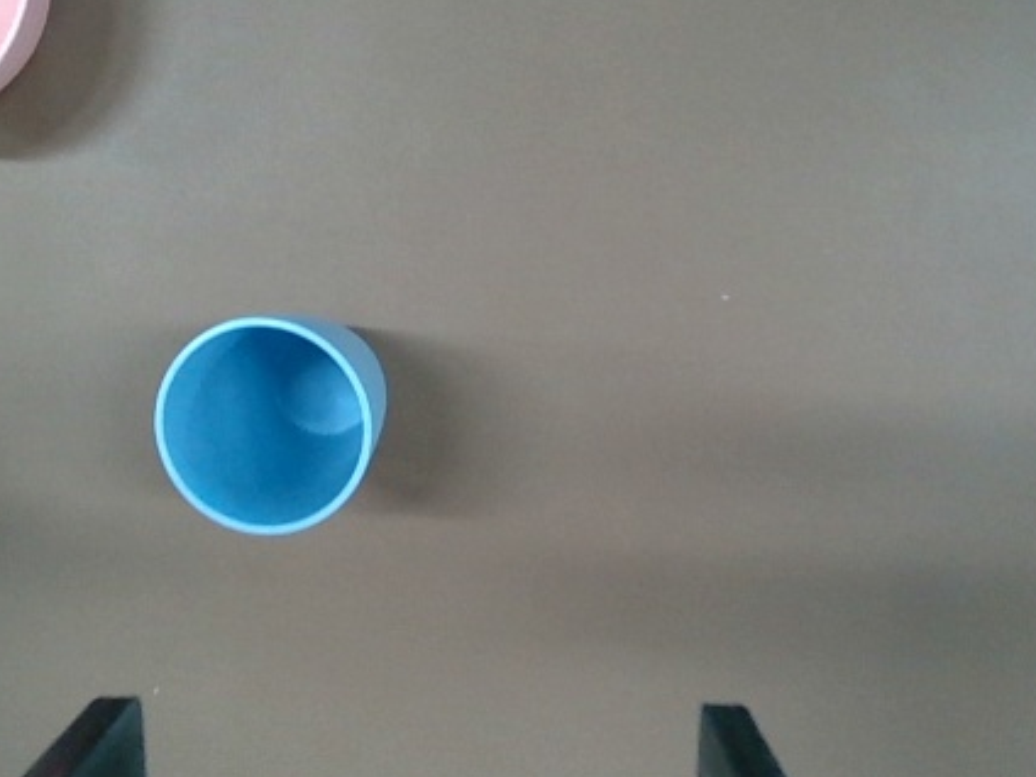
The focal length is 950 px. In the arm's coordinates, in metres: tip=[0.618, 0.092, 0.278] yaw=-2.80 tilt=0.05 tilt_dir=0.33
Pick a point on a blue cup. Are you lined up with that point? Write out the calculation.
Blue cup: at (272, 404)
Spot straight below the gripper: (493, 440)
Error right in the image ≈ -0.101 m
Error up in the image ≈ 0.019 m
Image right, in the arm's axes = (cos(yaw), sin(yaw)) = (cos(-2.80), sin(-2.80)) = (-0.942, -0.335)
Image up, in the arm's axes = (-sin(yaw), cos(yaw)) = (0.335, -0.942)
Move = error right * image right + error up * image up = -0.101 * (-0.942, -0.335) + 0.019 * (0.335, -0.942) = (0.102, 0.016) m
Goal = tip + move = (0.618, 0.092) + (0.102, 0.016) = (0.720, 0.108) m
Distance to move = sqrt(0.102^2 + 0.016^2) = 0.103 m
Lined up (within 0.02 m)? 0.103 >= 0.02, so no
